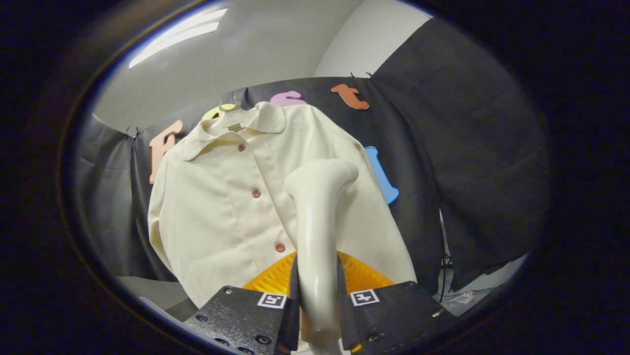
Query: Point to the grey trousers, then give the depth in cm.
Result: not in this picture
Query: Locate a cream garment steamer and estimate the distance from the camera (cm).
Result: column 317, row 217, 13 centimeters
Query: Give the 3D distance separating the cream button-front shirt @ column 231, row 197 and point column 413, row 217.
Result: 69 centimeters
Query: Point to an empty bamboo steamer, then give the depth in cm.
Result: not visible
